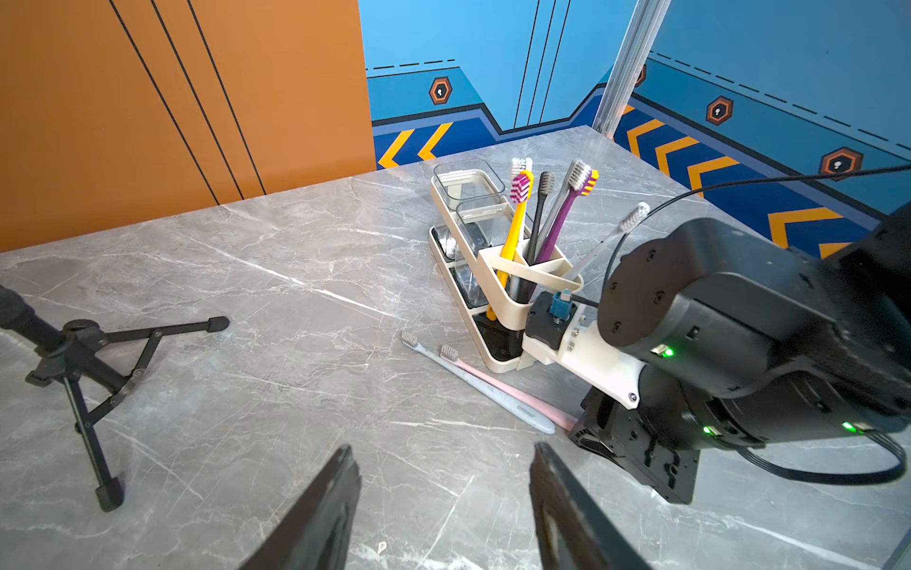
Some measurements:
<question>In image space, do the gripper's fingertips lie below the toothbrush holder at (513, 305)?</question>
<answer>yes</answer>
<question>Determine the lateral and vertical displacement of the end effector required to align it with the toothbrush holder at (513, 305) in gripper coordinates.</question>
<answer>2.4 in to the right; 2.4 in down</answer>
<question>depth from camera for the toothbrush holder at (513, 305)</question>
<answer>11.3 in</answer>
